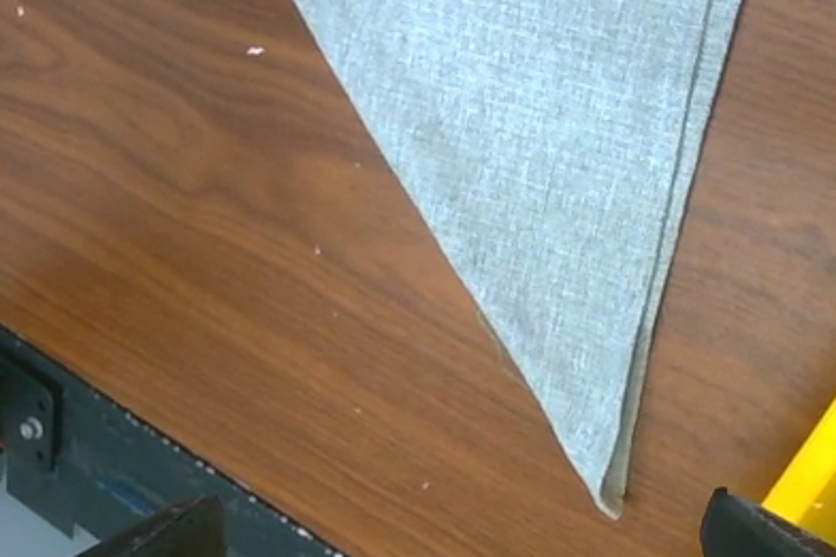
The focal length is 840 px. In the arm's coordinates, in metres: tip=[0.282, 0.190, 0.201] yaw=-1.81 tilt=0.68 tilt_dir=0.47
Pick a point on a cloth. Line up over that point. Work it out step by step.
Cloth: at (525, 35)
Where the gripper would land: (709, 281)
Error right in the image ≈ -0.073 m
Error up in the image ≈ 0.083 m
Image right, in the arm's axes = (cos(yaw), sin(yaw)) = (cos(-1.81), sin(-1.81)) = (-0.237, -0.972)
Image up, in the arm's axes = (-sin(yaw), cos(yaw)) = (0.972, -0.237)
Move = error right · image right + error up · image up = -0.073 · (-0.237, -0.972) + 0.083 · (0.972, -0.237) = (0.098, 0.051) m
New position = tip + move = (0.282, 0.190) + (0.098, 0.051) = (0.380, 0.241) m
Length of the move = √(0.098² + 0.051²) = 0.110 m
Lined up before moving (within 0.02 m)? 0.110 ≥ 0.02, so no
